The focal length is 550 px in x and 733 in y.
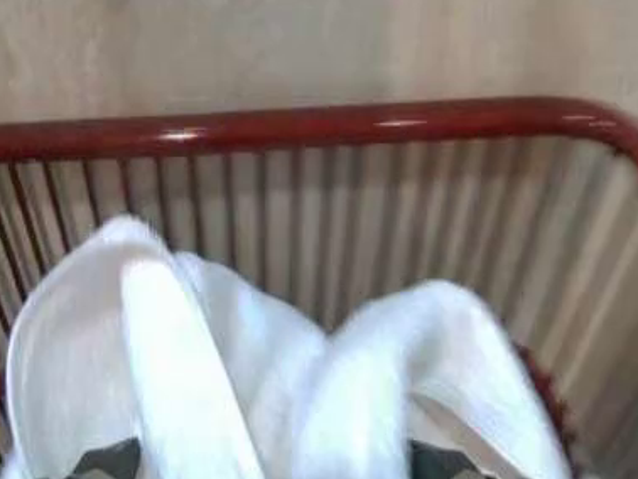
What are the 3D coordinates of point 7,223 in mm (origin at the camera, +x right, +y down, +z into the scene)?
(-186, -8, 307)

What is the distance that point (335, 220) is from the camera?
35.5 centimetres

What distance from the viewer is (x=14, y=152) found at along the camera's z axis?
0.28m

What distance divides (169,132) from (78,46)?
0.06 m

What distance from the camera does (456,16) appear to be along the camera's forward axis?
0.30 m

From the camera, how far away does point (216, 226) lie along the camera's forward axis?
1.101 ft

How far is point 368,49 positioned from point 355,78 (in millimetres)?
13

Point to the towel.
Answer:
(203, 349)

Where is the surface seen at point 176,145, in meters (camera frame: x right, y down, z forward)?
(-0.075, -0.037, 0.282)

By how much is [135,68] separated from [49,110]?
53 millimetres

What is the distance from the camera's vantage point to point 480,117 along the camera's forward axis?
0.30 metres

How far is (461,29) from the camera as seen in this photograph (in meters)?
0.30

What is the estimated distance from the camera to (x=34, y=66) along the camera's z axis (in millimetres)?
276

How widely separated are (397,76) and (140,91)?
0.14 meters

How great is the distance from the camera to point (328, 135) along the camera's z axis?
291mm
